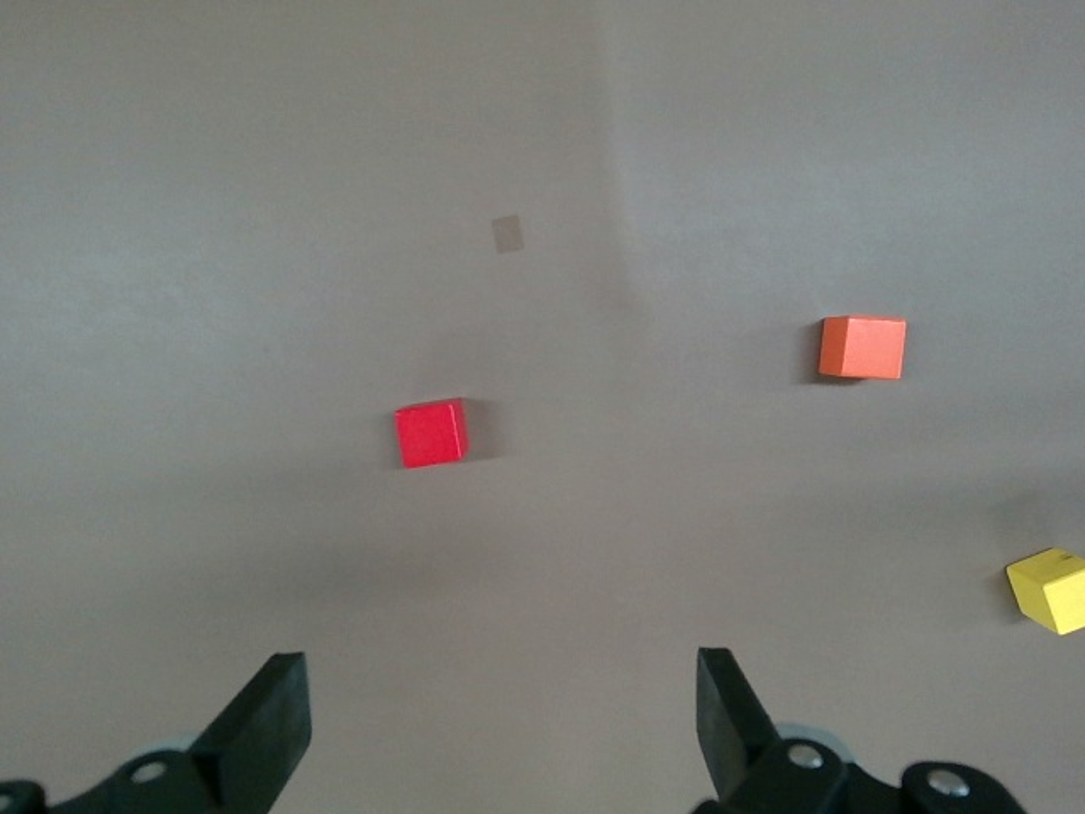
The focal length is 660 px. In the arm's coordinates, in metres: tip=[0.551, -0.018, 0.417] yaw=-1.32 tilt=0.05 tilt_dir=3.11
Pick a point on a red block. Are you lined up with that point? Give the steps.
Red block: at (431, 428)
Where the gripper would land: (542, 421)
Gap right in the image ~ -0.091 m
Gap up in the image ~ 0.003 m
Image right, in the arm's axes = (cos(yaw), sin(yaw)) = (cos(-1.32), sin(-1.32)) = (0.248, -0.969)
Image up, in the arm's axes = (-sin(yaw), cos(yaw)) = (0.969, 0.248)
Move = gap right * image right + gap up * image up = -0.091 * (0.248, -0.969) + 0.003 * (0.969, 0.248) = (-0.020, 0.089) m
New position = tip + move = (0.551, -0.018) + (-0.020, 0.089) = (0.531, 0.071) m
Distance to move = sqrt((-0.020)**2 + 0.089**2) = 0.091 m
Lined up (within 0.02 m)? 0.091 >= 0.02, so no
